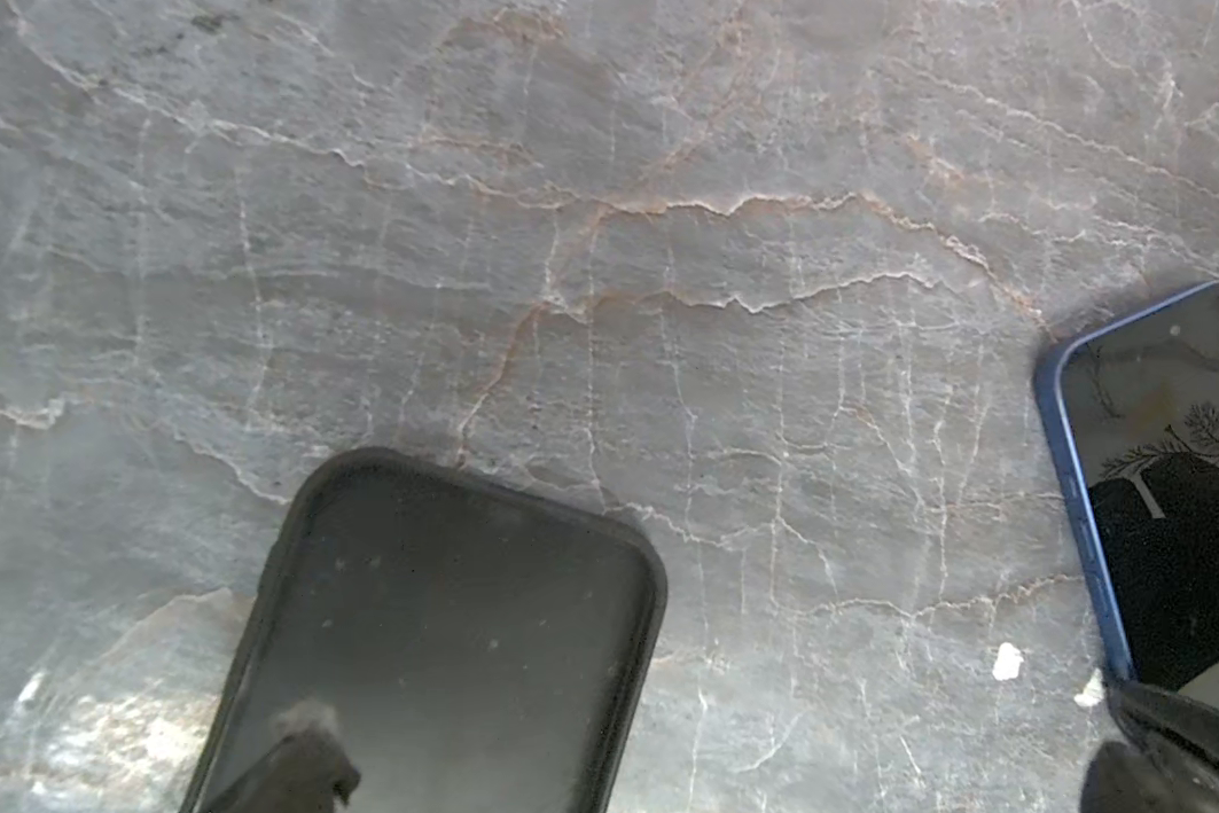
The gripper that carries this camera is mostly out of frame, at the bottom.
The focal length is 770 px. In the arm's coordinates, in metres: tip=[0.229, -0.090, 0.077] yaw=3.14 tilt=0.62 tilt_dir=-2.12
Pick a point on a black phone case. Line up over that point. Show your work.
Black phone case: at (458, 609)
Going straight down, the gripper lands at: (584, 617)
Gap right in the picture ≈ -0.025 m
Gap up in the picture ≈ 0.004 m
Picture right, in the arm's axes = (cos(yaw), sin(yaw)) = (cos(3.14), sin(3.14)) = (-1.000, 0.002)
Picture up, in the arm's axes = (-sin(yaw), cos(yaw)) = (-0.002, -1.000)
Move = gap right * picture right + gap up * picture up = -0.025 * (-1.000, 0.002) + 0.004 * (-0.002, -1.000) = (0.025, -0.004) m
Target = tip + move = (0.229, -0.090) + (0.025, -0.004) = (0.254, -0.094) m
Distance to move = sqrt(0.025^2 + (-0.004)^2) = 0.025 m
Lined up to begin with (within 0.02 m)? 0.025 >= 0.02, so no
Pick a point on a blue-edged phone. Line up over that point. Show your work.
Blue-edged phone: at (1154, 398)
Going straight down, the gripper lands at: (584, 617)
Gap right in the picture ≈ 0.152 m
Gap up in the picture ≈ 0.040 m
Picture right, in the arm's axes = (cos(yaw), sin(yaw)) = (cos(3.14), sin(3.14)) = (-1.000, 0.002)
Picture up, in the arm's axes = (-sin(yaw), cos(yaw)) = (-0.002, -1.000)
Move = gap right * picture right + gap up * picture up = 0.152 * (-1.000, 0.002) + 0.040 * (-0.002, -1.000) = (-0.152, -0.040) m
Target = tip + move = (0.229, -0.090) + (-0.152, -0.040) = (0.077, -0.130) m
Distance to move = sqrt((-0.152)^2 + (-0.040)^2) = 0.157 m
Lined up to begin with (within 0.02 m)? 0.157 >= 0.02, so no
